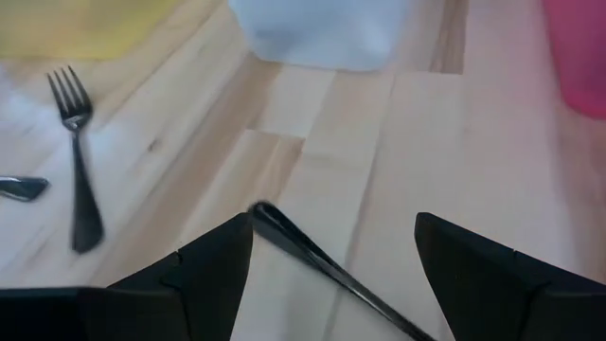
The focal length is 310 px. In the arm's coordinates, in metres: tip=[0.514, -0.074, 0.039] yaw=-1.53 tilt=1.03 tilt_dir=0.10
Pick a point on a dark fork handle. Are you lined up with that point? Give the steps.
Dark fork handle: at (312, 256)
Going straight down, the gripper lands at: (338, 268)
Gap right in the image ≈ -0.011 m
Gap up in the image ≈ 0.006 m
Image right, in the arm's axes = (cos(yaw), sin(yaw)) = (cos(-1.53), sin(-1.53)) = (0.041, -0.999)
Image up, in the arm's axes = (-sin(yaw), cos(yaw)) = (0.999, 0.041)
Move = gap right · image right + gap up · image up = -0.011 · (0.041, -0.999) + 0.006 · (0.999, 0.041) = (0.006, 0.011) m
Goal = tip + move = (0.514, -0.074) + (0.006, 0.011) = (0.520, -0.063) m
Distance to move = √(0.006² + 0.011²) = 0.013 m
Lined up (within 0.02 m)? 0.013 < 0.02, so yes
